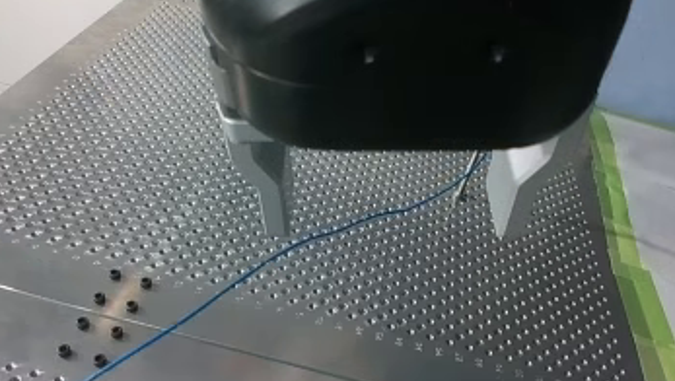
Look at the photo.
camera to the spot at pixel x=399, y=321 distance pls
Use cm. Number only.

59

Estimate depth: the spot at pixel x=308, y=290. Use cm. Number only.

59

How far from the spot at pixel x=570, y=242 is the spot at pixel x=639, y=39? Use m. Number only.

0.75

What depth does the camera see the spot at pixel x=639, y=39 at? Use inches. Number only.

50

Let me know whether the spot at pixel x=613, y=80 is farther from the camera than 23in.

Yes.

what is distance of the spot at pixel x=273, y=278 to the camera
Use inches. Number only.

23

